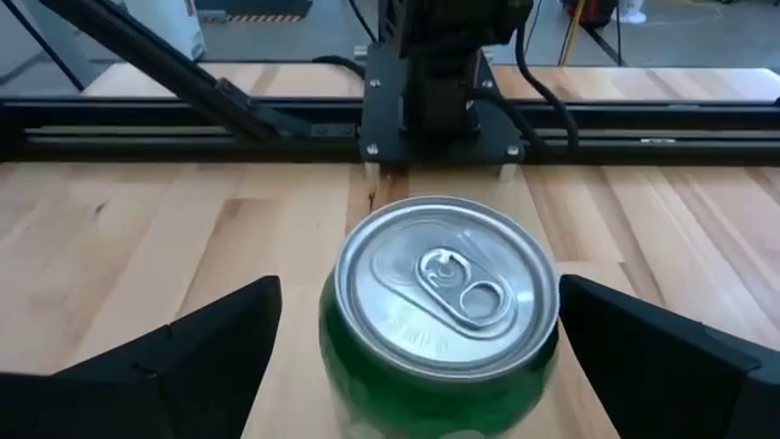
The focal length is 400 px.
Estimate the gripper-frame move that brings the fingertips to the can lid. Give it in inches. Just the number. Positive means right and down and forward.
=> +0.2, -0.2, -0.4
